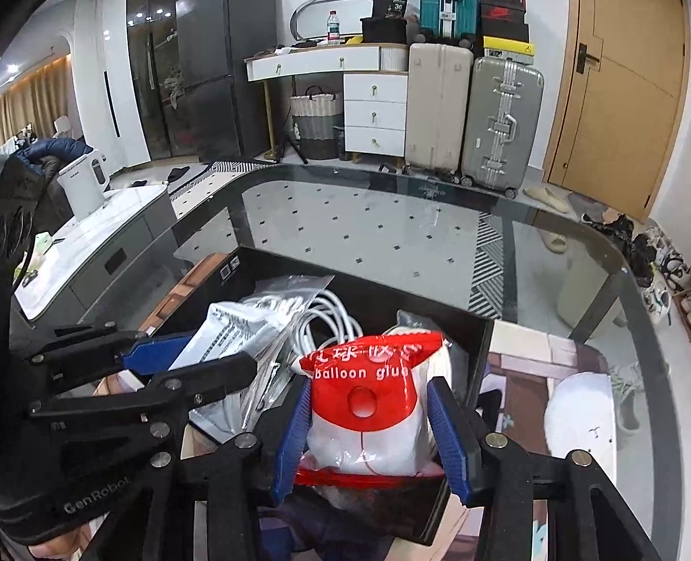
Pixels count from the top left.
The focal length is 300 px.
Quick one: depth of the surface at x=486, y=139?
122.1 cm
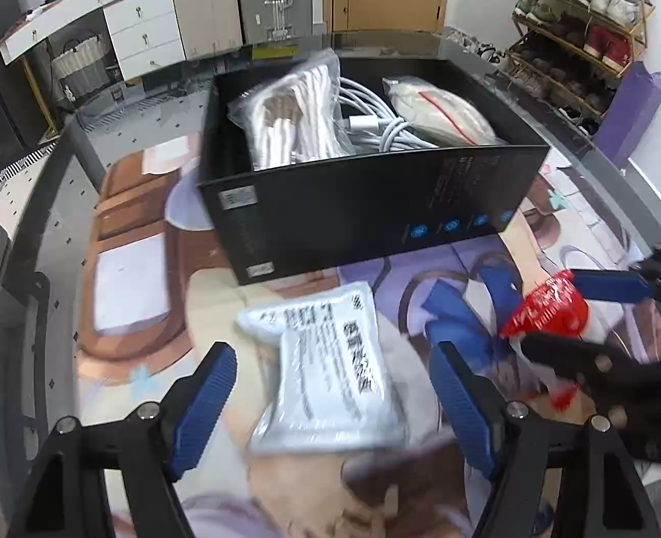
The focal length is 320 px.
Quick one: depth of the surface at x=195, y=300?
16.2 cm
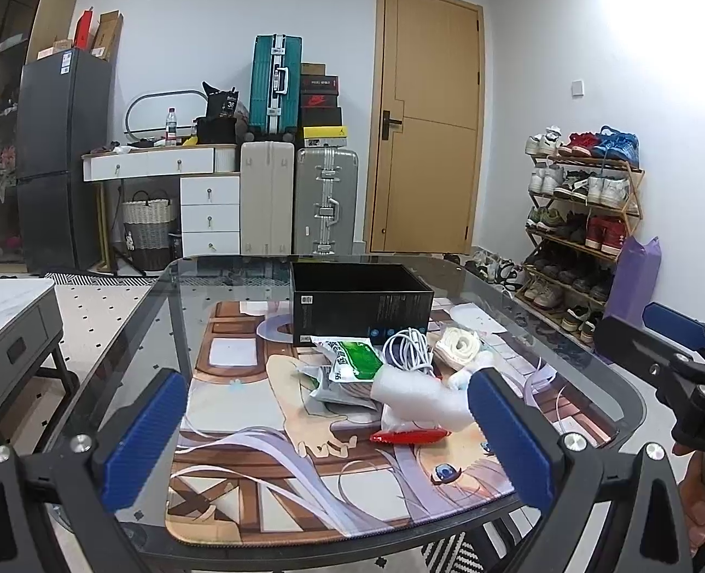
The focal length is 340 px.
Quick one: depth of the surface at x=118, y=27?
140.5 cm
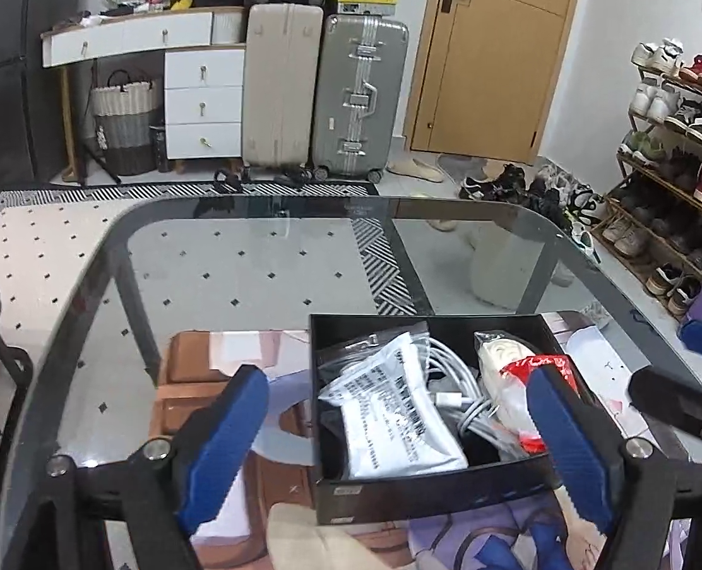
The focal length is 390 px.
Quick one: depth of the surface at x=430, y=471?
17.7 cm
